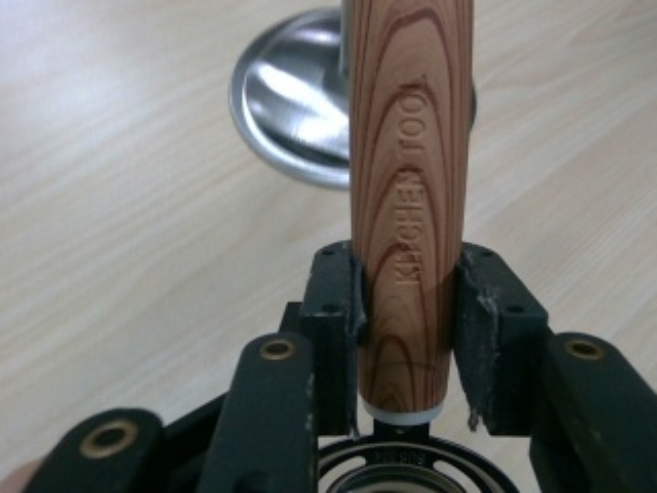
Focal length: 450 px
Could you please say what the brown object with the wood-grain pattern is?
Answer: It is the handle of a kitchen utensil.
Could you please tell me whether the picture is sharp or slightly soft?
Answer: The picture looks slightly soft, though the larger shapes are still clear.
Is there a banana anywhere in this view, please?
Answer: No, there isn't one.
Based on this photo, what's the distance between the spot at x=401, y=296 and the wooden handle at pixel x=409, y=155?
Answer: Around 29 mm
